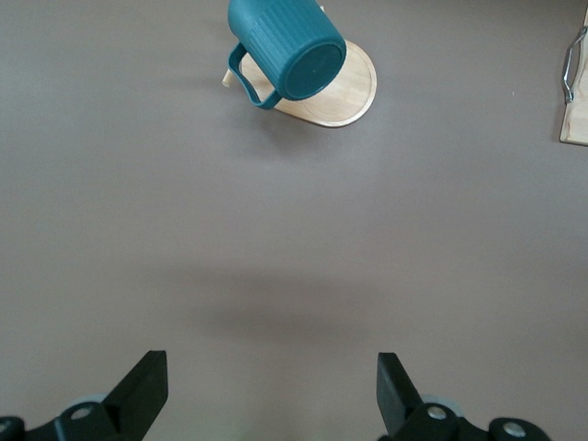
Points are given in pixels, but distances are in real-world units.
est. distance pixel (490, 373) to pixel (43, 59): 92.3 cm
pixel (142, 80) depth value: 57.4 cm
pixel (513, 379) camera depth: 63.0 cm
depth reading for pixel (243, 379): 62.8 cm
